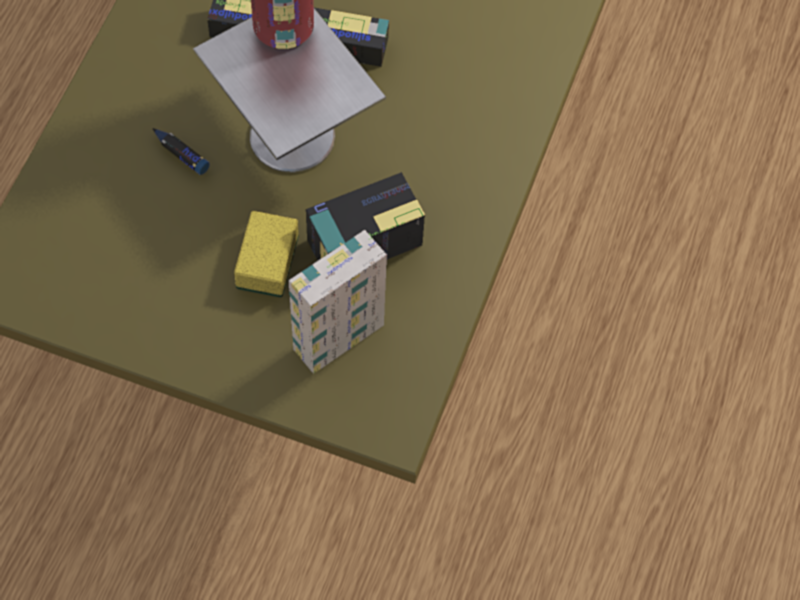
How far into the scene is the box located at <338, 301>, counting from the camera in m? Digits only.

1.81

The box located at <338, 301> from the sponge located at <266, 254>, distance in m? Digits only.

0.17

camera to the sponge located at <266, 254> distance pls
[m] Digits only.

1.95

Need depth of the marker located at <183, 151> from the camera. [m] Digits only.

2.03

Using depth, how far is the spot at pixel <329, 235> from the marker located at <183, 151> in m? Digits only.

0.23

In this picture, how far from the camera is the spot at pixel <422, 558> in m? Digits only.

2.78

